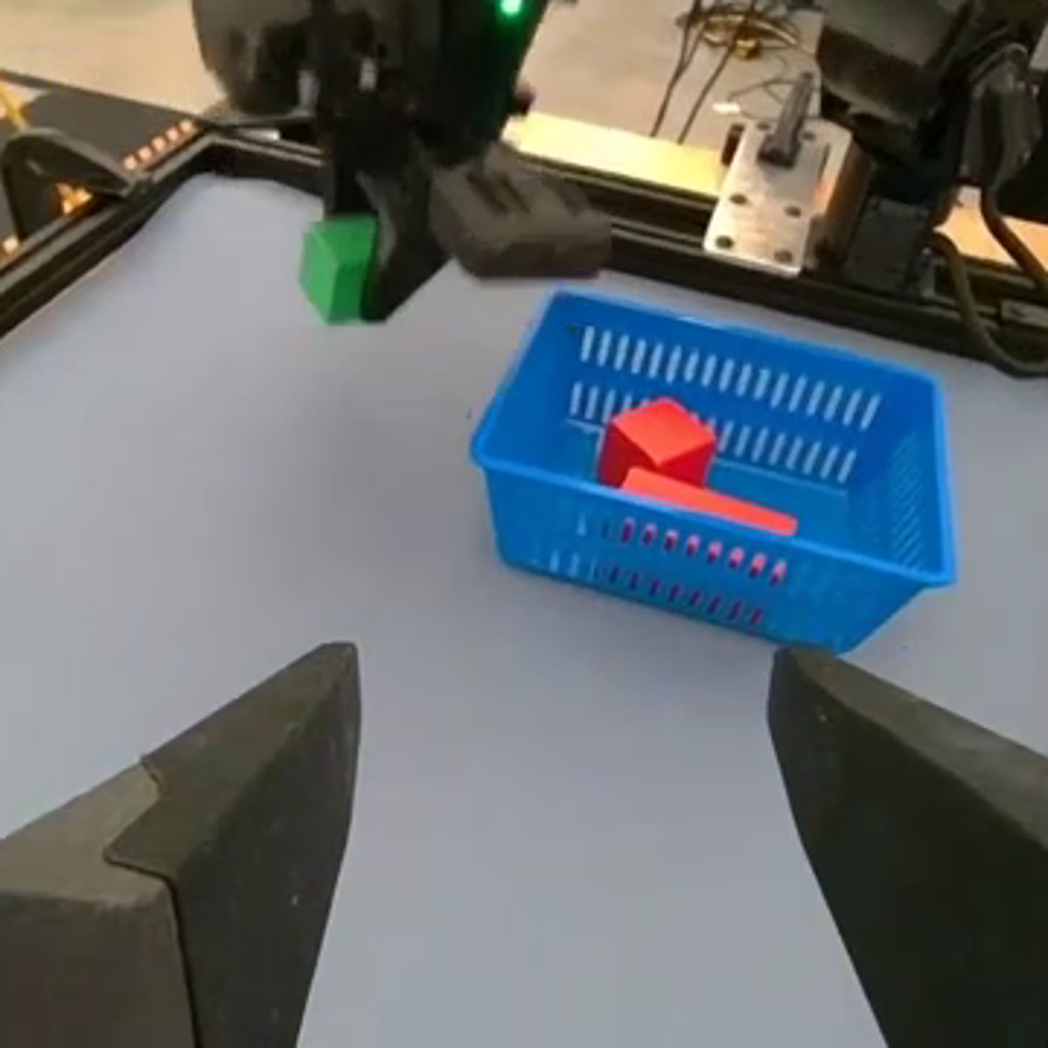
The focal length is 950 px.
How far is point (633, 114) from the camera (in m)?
2.888
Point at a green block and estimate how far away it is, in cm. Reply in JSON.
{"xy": [339, 237], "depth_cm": 36.2}
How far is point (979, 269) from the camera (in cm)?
49.8
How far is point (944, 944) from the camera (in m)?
0.073
